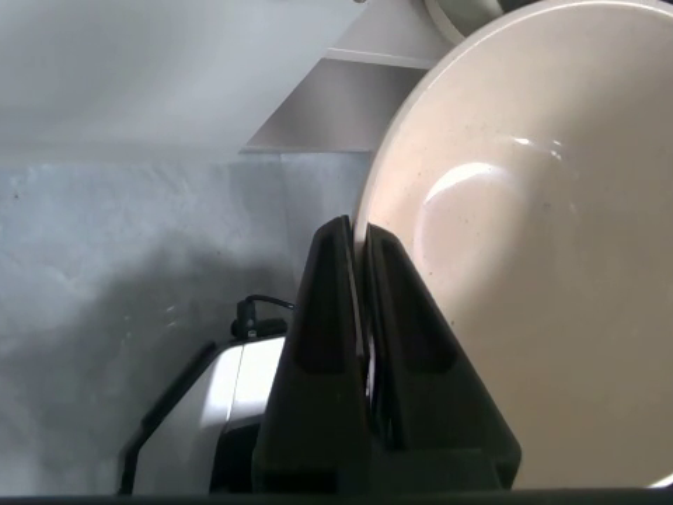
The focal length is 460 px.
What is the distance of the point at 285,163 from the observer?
2.750ft

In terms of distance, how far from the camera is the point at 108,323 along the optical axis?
26.72 inches

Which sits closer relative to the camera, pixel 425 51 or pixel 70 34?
pixel 70 34

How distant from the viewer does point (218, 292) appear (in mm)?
760

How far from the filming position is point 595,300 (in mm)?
177

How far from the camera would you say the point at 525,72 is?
0.15 m

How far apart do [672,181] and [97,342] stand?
0.72 meters

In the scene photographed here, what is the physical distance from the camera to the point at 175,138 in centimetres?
55.4

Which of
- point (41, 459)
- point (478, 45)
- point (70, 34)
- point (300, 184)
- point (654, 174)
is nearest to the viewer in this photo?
point (478, 45)

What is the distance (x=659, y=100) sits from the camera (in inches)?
5.94

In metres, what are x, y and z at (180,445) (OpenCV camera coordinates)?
(-0.174, 0.215, 0.497)

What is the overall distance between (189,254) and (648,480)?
69.2 cm

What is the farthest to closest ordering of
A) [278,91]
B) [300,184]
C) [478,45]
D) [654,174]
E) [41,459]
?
[300,184], [41,459], [278,91], [654,174], [478,45]

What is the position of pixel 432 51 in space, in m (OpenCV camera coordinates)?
(0.105, -0.219, 0.498)

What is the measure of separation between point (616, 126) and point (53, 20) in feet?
0.98

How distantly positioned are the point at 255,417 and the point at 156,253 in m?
0.33

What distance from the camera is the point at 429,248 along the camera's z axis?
0.563ft

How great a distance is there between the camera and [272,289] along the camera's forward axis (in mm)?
807

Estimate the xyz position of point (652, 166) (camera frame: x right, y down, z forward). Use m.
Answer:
(0.113, -0.031, 0.164)

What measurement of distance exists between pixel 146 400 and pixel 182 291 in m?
0.18

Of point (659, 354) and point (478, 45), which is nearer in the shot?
point (478, 45)

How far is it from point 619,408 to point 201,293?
66.8 cm

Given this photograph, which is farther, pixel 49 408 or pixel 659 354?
pixel 49 408
